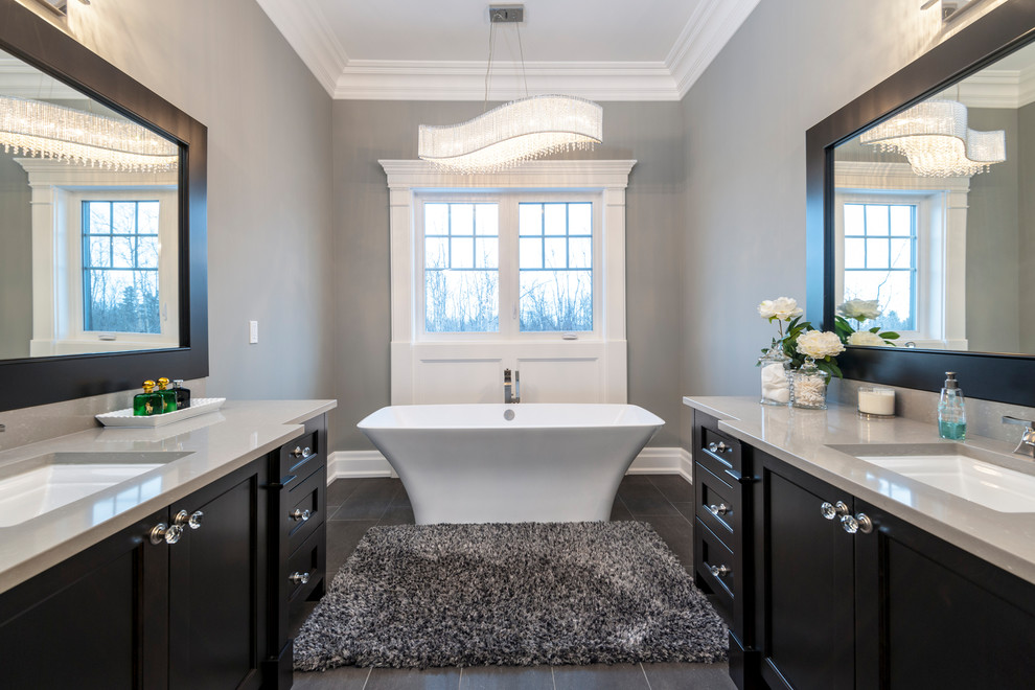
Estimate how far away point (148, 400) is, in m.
1.418
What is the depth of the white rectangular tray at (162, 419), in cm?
136.7
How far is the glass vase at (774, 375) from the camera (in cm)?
181.0
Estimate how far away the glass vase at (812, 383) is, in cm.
169.1
